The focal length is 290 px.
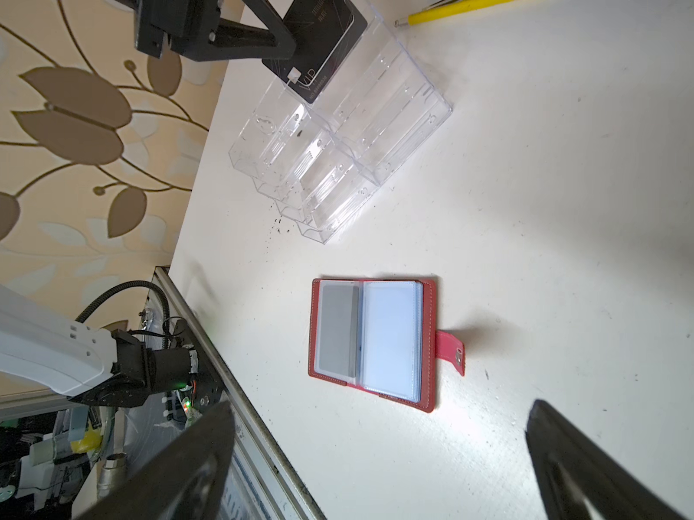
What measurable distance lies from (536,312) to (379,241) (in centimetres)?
15.0

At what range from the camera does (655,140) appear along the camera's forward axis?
0.160 meters

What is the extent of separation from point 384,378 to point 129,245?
2.321ft

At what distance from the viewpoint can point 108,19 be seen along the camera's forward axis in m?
0.561

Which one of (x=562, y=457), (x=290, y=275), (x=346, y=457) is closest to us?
(x=562, y=457)

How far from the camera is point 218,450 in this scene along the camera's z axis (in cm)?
9.3

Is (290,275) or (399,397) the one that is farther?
(290,275)

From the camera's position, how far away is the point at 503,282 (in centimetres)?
21.1

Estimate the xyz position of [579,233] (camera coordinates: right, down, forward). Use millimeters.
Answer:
(158, -17, 182)

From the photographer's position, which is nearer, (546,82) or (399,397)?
(546,82)

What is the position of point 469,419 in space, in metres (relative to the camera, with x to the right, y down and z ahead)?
(0.095, 0.114, 0.218)

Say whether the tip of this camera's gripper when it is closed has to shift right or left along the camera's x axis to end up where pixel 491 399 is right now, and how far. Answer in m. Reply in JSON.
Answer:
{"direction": "right", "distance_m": 0.098}

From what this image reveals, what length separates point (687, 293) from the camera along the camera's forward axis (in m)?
0.145

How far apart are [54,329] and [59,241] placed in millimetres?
349

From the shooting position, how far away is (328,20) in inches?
9.39

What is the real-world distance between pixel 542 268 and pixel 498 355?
0.068m

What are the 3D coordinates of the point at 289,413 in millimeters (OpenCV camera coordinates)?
(-65, 168, 355)

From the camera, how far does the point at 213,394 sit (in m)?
0.472

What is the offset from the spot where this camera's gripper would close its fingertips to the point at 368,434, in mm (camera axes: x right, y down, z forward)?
(11, 106, 183)

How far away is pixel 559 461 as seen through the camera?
7.5 centimetres

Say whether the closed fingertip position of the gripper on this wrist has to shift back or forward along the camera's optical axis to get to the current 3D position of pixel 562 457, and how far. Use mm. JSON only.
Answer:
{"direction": "back", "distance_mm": 21}

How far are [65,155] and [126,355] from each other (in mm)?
396

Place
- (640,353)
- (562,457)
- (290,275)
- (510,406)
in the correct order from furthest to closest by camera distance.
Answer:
(290,275) > (510,406) > (640,353) > (562,457)

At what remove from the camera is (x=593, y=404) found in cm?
16.9

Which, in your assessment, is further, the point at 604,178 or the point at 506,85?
the point at 506,85

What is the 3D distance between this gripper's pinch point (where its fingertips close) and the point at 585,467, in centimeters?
5.6
